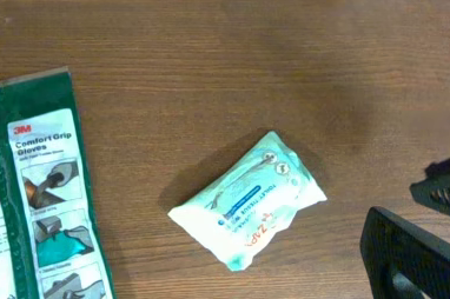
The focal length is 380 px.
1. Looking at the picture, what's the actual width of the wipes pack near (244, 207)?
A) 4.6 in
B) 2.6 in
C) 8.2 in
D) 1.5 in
B) 2.6 in
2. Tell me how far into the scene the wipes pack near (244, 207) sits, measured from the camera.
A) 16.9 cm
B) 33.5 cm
B) 33.5 cm
